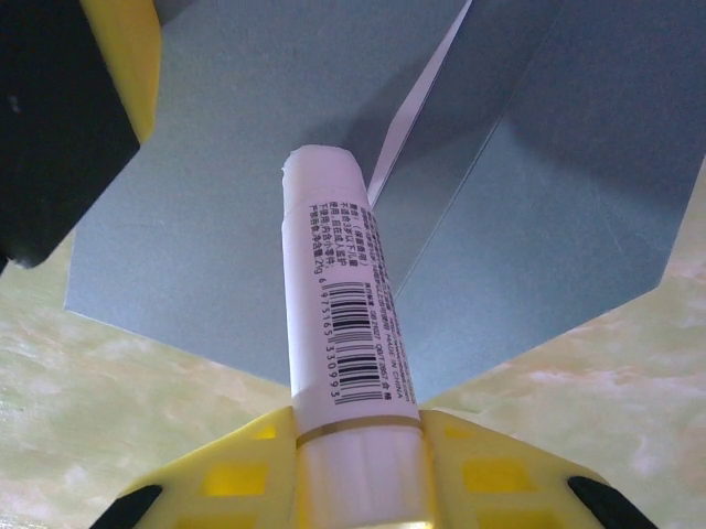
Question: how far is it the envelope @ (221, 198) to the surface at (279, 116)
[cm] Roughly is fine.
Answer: approx. 3cm

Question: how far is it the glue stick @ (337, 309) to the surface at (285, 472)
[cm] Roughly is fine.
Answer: approx. 3cm

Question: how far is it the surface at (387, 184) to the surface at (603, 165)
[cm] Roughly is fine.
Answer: approx. 6cm

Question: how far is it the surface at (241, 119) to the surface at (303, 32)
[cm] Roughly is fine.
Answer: approx. 3cm

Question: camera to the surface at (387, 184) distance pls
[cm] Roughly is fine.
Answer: approx. 13cm

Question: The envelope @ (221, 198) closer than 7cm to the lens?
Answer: no

